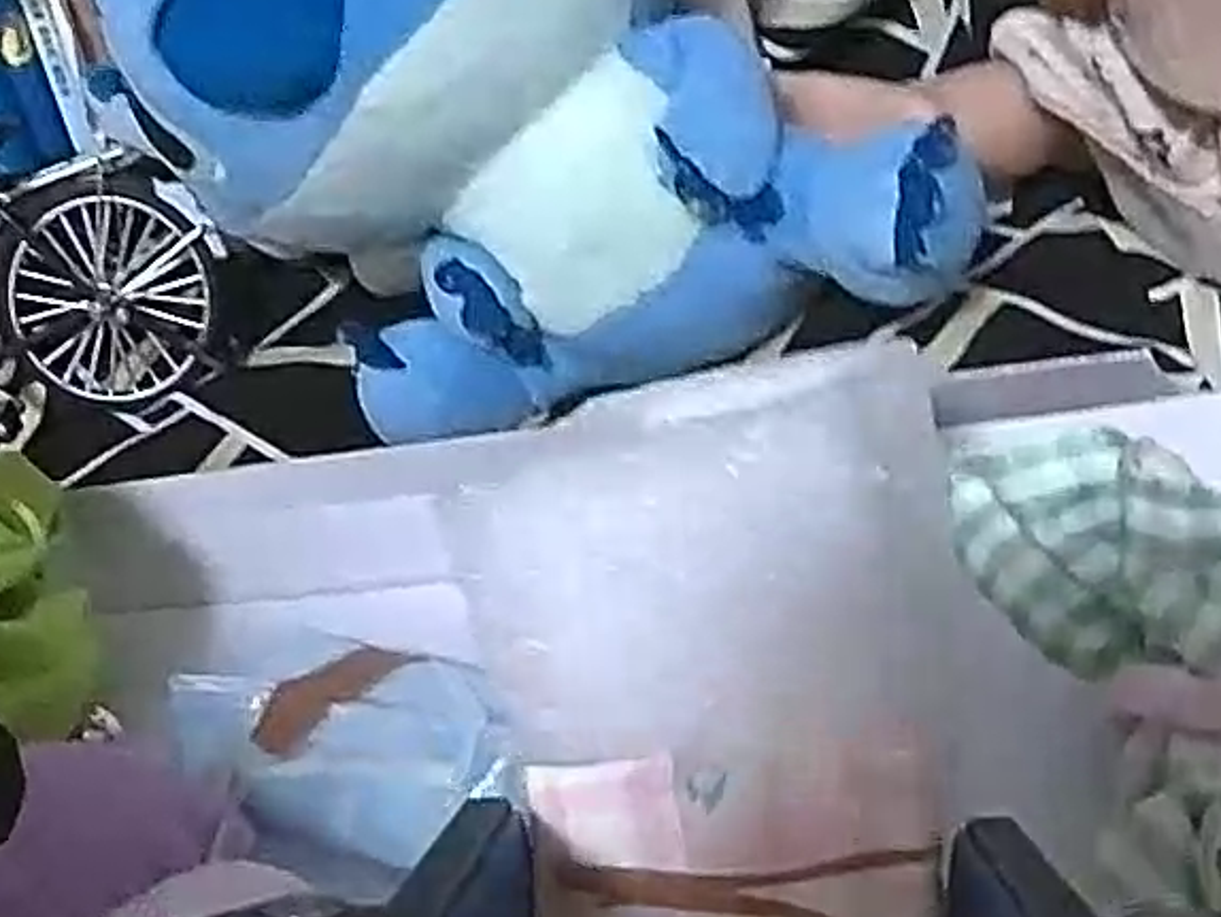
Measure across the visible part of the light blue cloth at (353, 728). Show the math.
Real size ≈ 4.5 cm
Edge pixels: (245, 810), (446, 660)
Size in the image = √((446 − 245)² + (810 − 660)²) = 251 px
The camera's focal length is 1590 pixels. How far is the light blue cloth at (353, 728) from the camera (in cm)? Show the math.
Distance = focal length × real size ÷ size in the image = 1590 × 4.5 ÷ 251 = 28.5 cm
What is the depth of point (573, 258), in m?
0.347
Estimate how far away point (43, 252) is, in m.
0.430
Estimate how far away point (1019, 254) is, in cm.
38.0
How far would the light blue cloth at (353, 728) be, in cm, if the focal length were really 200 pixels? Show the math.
Distance = focal length × real size ÷ size in the image = 200 × 4.5 ÷ 251 = 3.6 cm
